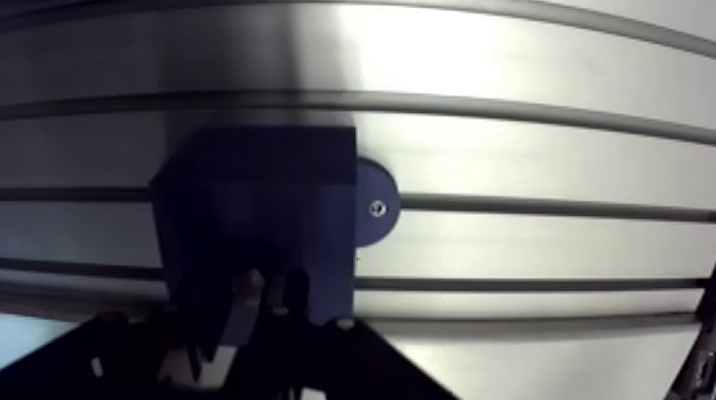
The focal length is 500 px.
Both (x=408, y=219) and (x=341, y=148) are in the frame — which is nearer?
(x=341, y=148)

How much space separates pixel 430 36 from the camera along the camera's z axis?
0.211m

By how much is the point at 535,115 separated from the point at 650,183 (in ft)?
0.273

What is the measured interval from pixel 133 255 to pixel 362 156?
0.140 meters

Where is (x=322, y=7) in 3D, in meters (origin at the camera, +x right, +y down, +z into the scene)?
(-0.015, -0.085, 0.205)

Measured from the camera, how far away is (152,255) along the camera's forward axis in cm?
25.7

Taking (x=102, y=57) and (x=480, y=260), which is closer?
(x=102, y=57)

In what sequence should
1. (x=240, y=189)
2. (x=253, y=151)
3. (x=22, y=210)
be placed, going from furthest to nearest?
(x=22, y=210) > (x=253, y=151) > (x=240, y=189)

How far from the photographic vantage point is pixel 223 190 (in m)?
0.167

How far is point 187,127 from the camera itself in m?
0.226

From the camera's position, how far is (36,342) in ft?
0.889

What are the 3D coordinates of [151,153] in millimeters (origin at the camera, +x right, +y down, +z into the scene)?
(-103, -24, 231)

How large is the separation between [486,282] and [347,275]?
12.2 centimetres

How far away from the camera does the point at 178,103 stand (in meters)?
0.226

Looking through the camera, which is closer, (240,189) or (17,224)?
(240,189)

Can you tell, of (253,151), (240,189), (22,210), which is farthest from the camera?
(22,210)

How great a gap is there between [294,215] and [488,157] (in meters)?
0.111

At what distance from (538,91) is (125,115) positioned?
20.1 centimetres

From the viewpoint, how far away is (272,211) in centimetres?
17.0

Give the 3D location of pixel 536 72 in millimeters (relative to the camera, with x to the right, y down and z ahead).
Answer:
(84, -61, 217)

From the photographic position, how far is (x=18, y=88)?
0.696 ft

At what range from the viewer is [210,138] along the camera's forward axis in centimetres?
21.0

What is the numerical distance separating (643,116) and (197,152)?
0.219 m
